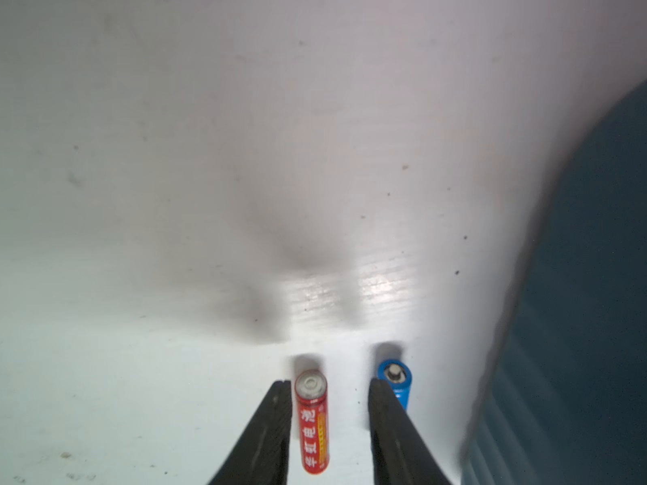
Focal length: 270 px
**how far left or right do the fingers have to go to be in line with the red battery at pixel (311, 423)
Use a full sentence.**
Measured sideways from the fingers, the position of the red battery at pixel (311, 423) is 0.9 cm left.

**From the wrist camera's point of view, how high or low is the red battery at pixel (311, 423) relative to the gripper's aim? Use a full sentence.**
Viewed through the wrist-mounted camera, the red battery at pixel (311, 423) is displaced vertically from the gripper's boresight by 2.2 cm down.

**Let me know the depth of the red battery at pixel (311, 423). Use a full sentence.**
The red battery at pixel (311, 423) sits 10.8 cm from the camera.

